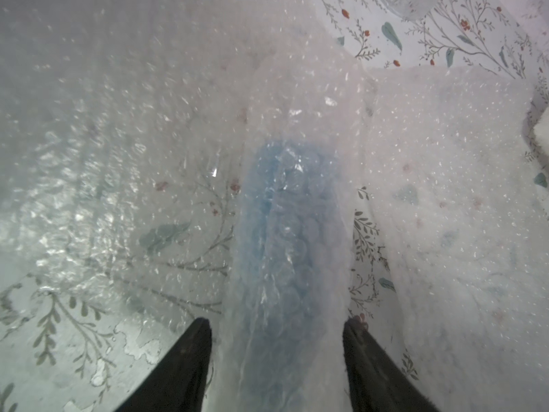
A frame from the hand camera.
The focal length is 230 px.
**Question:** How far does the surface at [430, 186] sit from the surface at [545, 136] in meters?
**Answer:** 0.173

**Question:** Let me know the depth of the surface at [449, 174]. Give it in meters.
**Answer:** 0.237

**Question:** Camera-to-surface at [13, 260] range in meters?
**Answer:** 0.122

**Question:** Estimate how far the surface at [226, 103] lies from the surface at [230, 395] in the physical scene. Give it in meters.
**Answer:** 0.183

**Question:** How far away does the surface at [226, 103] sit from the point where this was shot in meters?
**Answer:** 0.172

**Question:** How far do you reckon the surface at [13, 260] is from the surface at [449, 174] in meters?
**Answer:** 0.344

